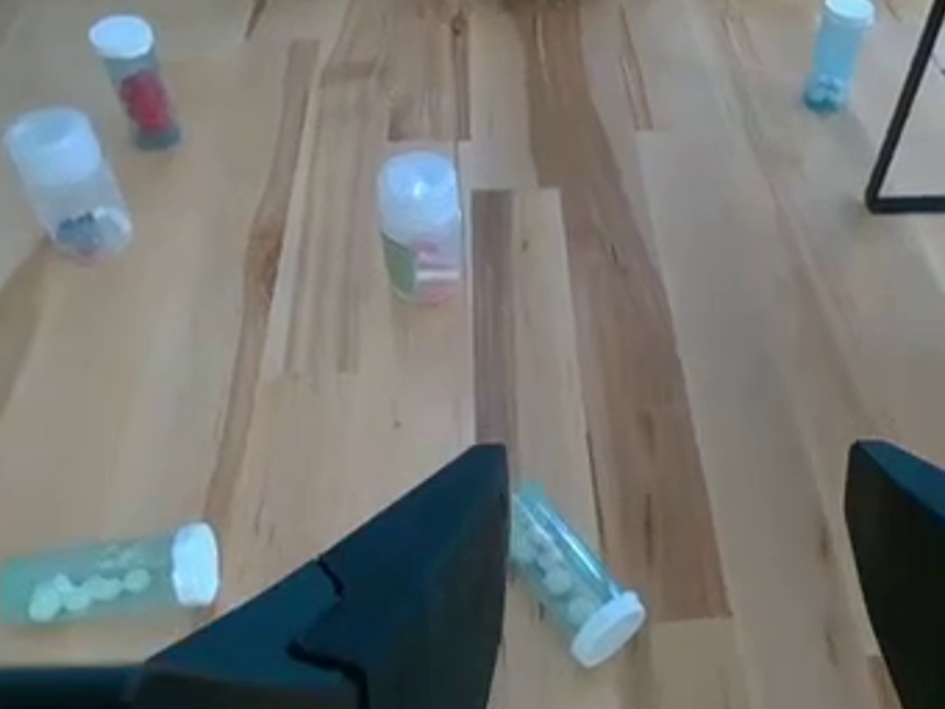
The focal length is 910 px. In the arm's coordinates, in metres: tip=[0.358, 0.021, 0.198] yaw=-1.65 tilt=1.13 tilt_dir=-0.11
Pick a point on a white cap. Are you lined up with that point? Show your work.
White cap: at (618, 618)
Where the gripper would land if lowered straight down: below the image
Error right in the image: about 0.003 m
Error up in the image: about 0.070 m
Image right, in the arm's axes = (cos(yaw), sin(yaw)) = (cos(-1.65), sin(-1.65)) = (-0.079, -0.997)
Image up, in the arm's axes = (-sin(yaw), cos(yaw)) = (0.997, -0.079)
Move = error right * image right + error up * image up = 0.003 * (-0.079, -0.997) + 0.070 * (0.997, -0.079) = (0.070, -0.009) m
Goal = tip + move = (0.358, 0.021) + (0.070, -0.009) = (0.428, 0.012) m
Distance to move = sqrt(0.070^2 + (-0.009)^2) = 0.071 m
Lined up (within 0.02 m)? 0.071 >= 0.02, so no
